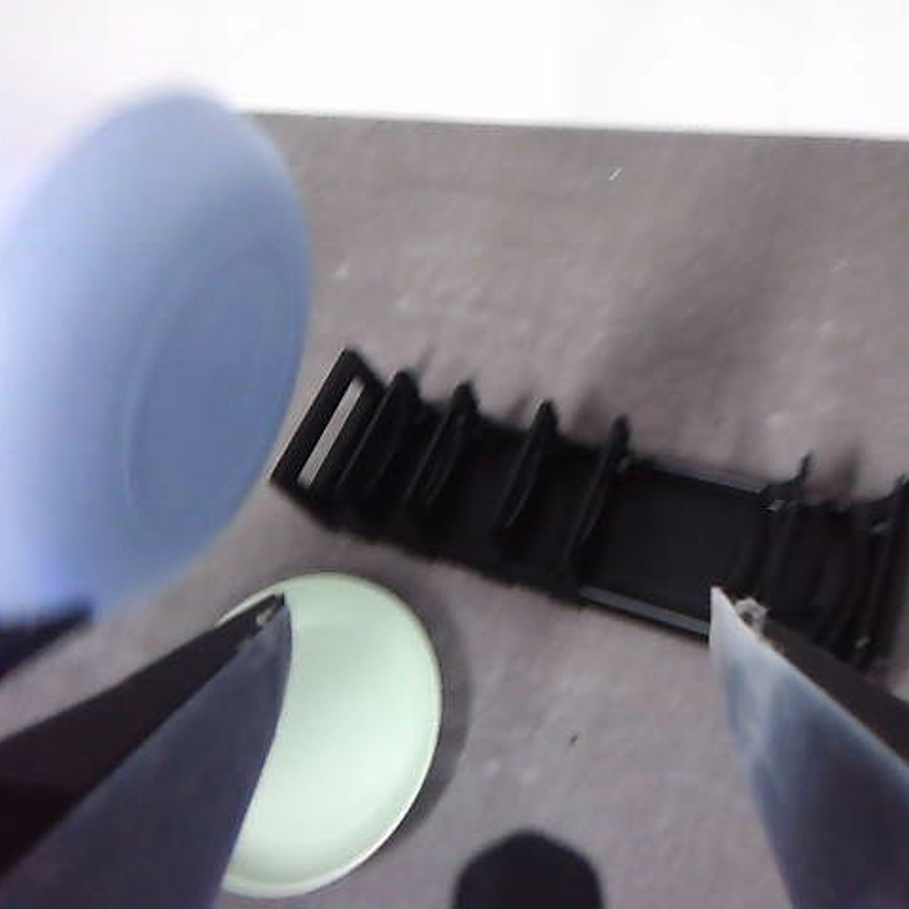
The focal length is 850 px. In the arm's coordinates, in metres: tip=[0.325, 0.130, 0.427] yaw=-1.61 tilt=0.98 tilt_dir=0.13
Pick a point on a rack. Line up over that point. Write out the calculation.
Rack: pixel (597, 500)
Where the gripper would land: (693, 907)
Error right in the image ≈ -0.034 m
Error up in the image ≈ 0.236 m
Image right, in the arm's axes = (cos(yaw), sin(yaw)) = (cos(-1.61), sin(-1.61)) = (-0.039, -0.999)
Image up, in the arm's axes = (-sin(yaw), cos(yaw)) = (0.999, -0.039)
Move = error right × image right + error up × image up = -0.034 × (-0.039, -0.999) + 0.236 × (0.999, -0.039) = (0.237, 0.025) m
Target = tip + move = (0.325, 0.130) + (0.237, 0.025) = (0.562, 0.155) m
Distance to move = √(0.237² + 0.025²) = 0.238 m
Lined up before moving (within 0.02 m)? 0.238 ≥ 0.02, so no
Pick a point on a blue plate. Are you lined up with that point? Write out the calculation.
Blue plate: pixel (125, 349)
Where the gripper would land: (693, 907)
Error right in the image ≈ -0.142 m
Error up in the image ≈ 0.127 m
Image right, in the arm's axes = (cos(yaw), sin(yaw)) = (cos(-1.61), sin(-1.61)) = (-0.039, -0.999)
Image up, in the arm's axes = (-sin(yaw), cos(yaw)) = (0.999, -0.039)
Move = error right × image right + error up × image up = -0.142 × (-0.039, -0.999) + 0.127 × (0.999, -0.039) = (0.132, 0.137) m
Target = tip + move = (0.325, 0.130) + (0.132, 0.137) = (0.457, 0.267) m
Distance to move = √(0.132² + 0.137²) = 0.190 m
Lined up (within 0.02 m)? 0.190 ≥ 0.02, so no
